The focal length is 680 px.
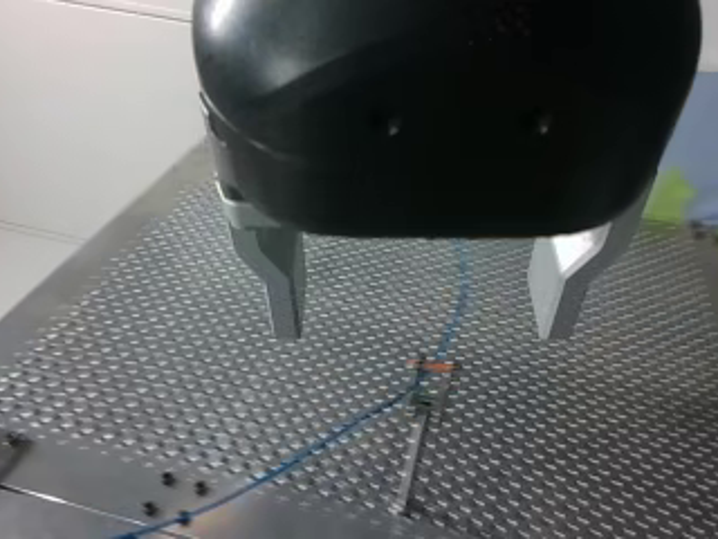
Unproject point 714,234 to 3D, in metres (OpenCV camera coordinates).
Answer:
(0.530, -0.052, 1.014)

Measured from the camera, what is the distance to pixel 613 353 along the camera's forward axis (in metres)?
0.763

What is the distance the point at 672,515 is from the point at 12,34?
68.29 inches

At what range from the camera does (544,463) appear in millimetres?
623

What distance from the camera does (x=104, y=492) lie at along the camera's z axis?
1.828ft

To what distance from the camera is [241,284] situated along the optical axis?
0.805m

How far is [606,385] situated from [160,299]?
496 millimetres

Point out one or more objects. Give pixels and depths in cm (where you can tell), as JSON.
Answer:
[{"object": "post", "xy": [418, 448], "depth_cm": 53.1}, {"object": "blue cable", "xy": [335, 434]}]

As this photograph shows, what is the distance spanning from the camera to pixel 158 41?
1.597 m

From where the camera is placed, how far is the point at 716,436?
2.205 ft

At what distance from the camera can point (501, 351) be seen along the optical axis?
2.454 ft

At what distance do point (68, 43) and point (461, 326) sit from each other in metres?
1.333

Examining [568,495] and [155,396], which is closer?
[568,495]

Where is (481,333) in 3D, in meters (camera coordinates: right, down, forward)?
(0.139, 0.073, 0.772)

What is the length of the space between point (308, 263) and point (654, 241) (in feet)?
1.657

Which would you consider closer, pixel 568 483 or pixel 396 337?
pixel 568 483

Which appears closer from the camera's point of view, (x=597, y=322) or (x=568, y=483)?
(x=568, y=483)

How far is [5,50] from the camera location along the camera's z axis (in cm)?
170.4
